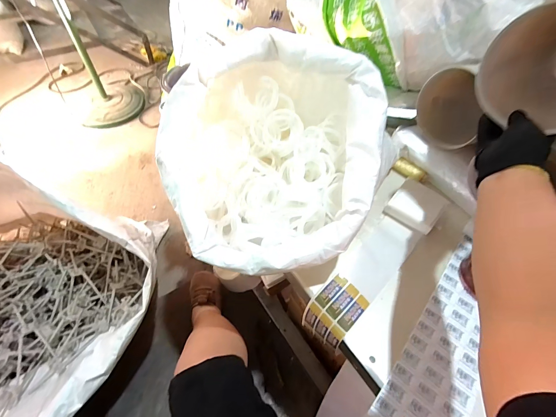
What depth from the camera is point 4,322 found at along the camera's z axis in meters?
0.762

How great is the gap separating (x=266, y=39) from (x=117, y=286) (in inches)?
31.15

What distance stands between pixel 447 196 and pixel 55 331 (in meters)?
1.026

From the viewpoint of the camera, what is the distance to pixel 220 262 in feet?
1.386

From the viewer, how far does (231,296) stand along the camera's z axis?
2.994ft

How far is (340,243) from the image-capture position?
423 mm

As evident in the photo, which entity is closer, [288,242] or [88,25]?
[288,242]

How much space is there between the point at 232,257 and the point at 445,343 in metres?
0.351

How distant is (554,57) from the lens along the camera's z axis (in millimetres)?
550

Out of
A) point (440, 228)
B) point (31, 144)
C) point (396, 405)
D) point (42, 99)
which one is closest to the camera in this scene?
point (396, 405)

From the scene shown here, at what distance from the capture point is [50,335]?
2.501 feet

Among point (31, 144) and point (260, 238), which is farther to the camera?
point (31, 144)

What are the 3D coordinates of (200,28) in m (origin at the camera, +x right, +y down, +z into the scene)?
(-0.315, -0.727, 1.173)

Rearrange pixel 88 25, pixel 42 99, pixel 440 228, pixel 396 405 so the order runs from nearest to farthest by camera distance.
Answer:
pixel 396 405, pixel 440 228, pixel 42 99, pixel 88 25

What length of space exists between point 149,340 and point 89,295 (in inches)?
8.70

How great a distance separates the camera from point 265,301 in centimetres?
92.2

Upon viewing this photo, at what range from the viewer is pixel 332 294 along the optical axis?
0.470 m

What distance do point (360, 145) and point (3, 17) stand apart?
7.910 feet

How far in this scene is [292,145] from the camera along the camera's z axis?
0.533 metres

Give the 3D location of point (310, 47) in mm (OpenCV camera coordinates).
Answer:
(52, -262, 472)

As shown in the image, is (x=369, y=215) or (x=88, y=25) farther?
(x=88, y=25)

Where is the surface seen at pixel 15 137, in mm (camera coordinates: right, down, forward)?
(-1302, -350, 1437)

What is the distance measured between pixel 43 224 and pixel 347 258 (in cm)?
102.3
